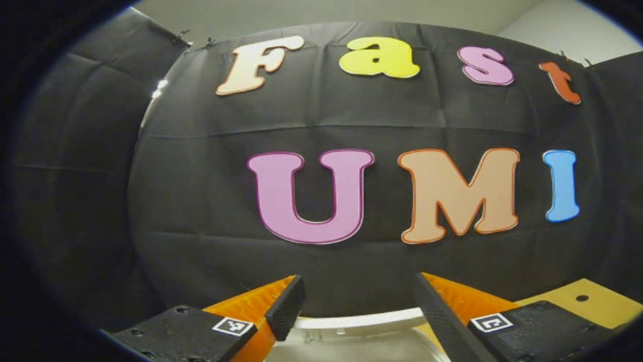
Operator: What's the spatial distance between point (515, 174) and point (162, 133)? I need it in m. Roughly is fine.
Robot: It's about 1.08 meters.
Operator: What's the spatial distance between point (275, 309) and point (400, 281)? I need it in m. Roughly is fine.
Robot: It's about 0.54 meters.
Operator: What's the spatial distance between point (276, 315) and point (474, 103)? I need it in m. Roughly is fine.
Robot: It's about 0.65 meters.
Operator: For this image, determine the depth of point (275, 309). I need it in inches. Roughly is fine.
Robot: Its depth is about 4 inches.
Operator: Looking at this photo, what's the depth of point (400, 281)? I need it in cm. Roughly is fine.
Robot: About 53 centimeters from the camera.
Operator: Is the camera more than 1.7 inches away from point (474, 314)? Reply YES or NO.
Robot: YES
